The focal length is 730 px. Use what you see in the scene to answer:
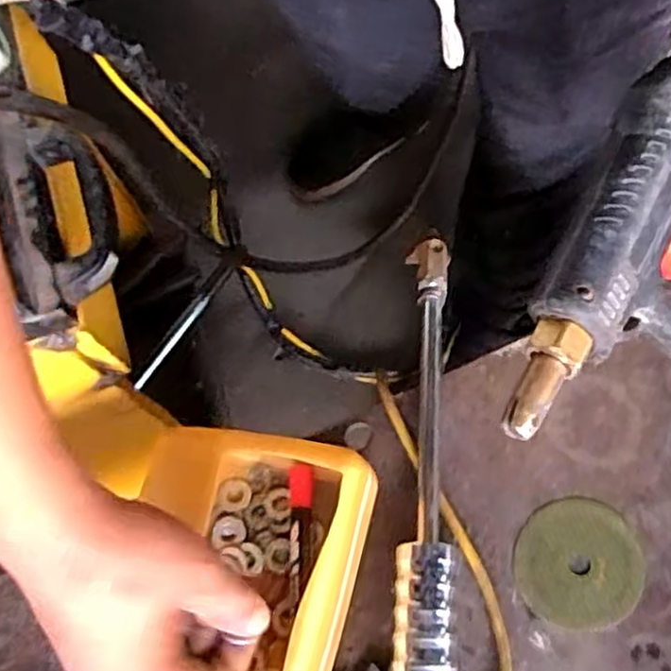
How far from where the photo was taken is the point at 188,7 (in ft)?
4.21

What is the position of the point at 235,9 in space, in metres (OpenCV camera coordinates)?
(-0.168, -0.577, 1.348)

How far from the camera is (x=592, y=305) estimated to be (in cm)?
31.0

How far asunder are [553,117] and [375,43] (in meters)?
0.18

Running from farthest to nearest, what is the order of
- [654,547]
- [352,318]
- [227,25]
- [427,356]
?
[227,25]
[352,318]
[427,356]
[654,547]

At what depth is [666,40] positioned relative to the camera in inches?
21.76

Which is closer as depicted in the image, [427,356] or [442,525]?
[442,525]

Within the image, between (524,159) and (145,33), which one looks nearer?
(524,159)

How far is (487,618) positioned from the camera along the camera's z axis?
0.49m

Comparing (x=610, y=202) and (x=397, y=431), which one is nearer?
(x=610, y=202)

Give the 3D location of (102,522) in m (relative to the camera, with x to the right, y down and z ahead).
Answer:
(-0.104, 0.086, 0.347)

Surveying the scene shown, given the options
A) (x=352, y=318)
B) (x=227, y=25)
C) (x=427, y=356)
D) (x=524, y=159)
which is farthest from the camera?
(x=227, y=25)

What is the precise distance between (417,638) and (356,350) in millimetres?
751

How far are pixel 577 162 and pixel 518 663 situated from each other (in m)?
0.47

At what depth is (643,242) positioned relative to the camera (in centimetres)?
32.9

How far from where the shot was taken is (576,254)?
32.2cm

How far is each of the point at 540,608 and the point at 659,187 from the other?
0.31 metres

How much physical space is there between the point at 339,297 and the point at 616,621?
0.81 metres

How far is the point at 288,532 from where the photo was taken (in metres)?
0.53

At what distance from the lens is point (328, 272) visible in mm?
1224

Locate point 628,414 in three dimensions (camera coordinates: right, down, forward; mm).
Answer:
(226, 61, 530)

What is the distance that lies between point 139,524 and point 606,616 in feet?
1.06

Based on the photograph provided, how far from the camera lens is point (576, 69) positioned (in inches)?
22.05
